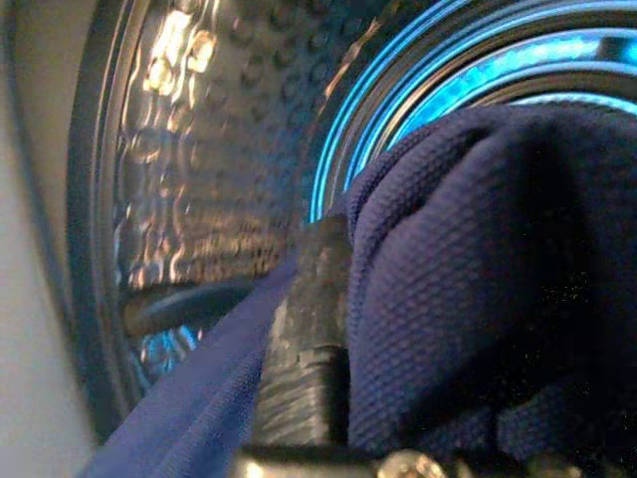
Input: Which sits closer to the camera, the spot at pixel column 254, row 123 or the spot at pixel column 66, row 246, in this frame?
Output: The spot at pixel column 66, row 246
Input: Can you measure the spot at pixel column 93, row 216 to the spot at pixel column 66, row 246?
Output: Approximately 3.3 centimetres
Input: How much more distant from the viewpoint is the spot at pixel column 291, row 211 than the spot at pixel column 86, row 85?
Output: Approximately 28.6 centimetres
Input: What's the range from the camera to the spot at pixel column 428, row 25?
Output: Approximately 47.3 centimetres
